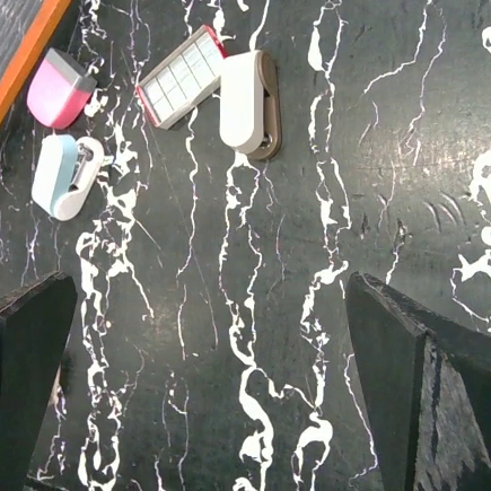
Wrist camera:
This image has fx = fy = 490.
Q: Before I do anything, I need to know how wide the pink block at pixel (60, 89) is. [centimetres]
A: 4.7 centimetres.
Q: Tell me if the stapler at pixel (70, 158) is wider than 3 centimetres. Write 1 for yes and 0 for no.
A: 1
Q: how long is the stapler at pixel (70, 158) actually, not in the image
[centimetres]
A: 6.2 centimetres.
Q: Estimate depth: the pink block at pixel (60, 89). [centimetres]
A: 37.3 centimetres.
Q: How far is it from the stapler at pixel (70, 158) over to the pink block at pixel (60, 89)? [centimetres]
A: 5.9 centimetres.
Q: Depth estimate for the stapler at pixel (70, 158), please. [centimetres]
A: 35.6 centimetres.
